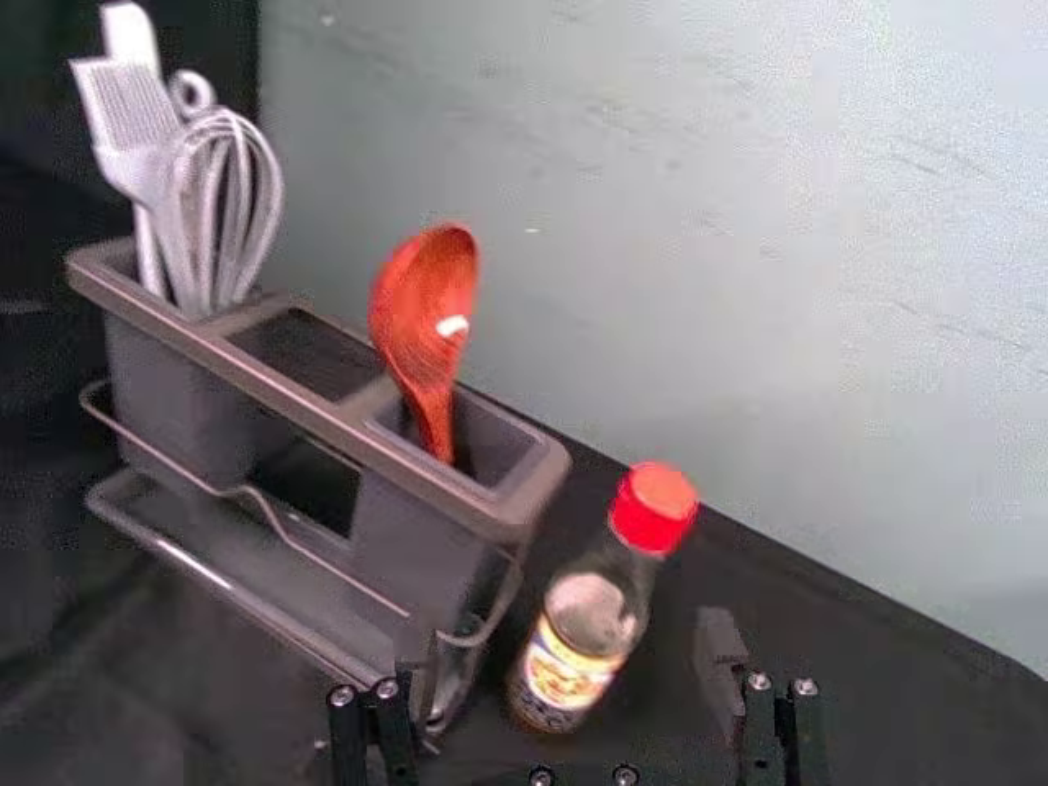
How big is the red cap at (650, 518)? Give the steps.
Actual size ≈ 3.6 cm
Opposite edges: (640, 549), (668, 467)
Size in pixels = √((668 - 640)² + (549 - 467)²) = 87 px
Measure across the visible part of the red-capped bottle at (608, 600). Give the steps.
Actual size ≈ 4.6 cm
Opposite edges: (557, 575), (648, 620)
Size in pixels = √((648 - 557)² + (620 - 575)²) = 102 px
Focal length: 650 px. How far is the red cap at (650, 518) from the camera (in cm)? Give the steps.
Distance from the camera = focal length · actual size / size in pixels = 650 · 3.6 / 87 = 26.9 cm
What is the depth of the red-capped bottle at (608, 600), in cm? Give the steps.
Distance from the camera = focal length · actual size / size in pixels = 650 · 4.6 / 102 = 29.3 cm
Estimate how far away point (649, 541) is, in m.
0.260
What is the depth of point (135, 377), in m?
0.310
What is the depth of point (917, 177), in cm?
63.2
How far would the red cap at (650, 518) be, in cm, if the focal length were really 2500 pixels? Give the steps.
Distance from the camera = focal length · actual size / size in pixels = 2500 · 3.6 / 87 = 103.4 cm
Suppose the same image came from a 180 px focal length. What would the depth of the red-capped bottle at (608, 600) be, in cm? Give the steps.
Distance from the camera = focal length · actual size / size in pixels = 180 · 4.6 / 102 = 8.1 cm
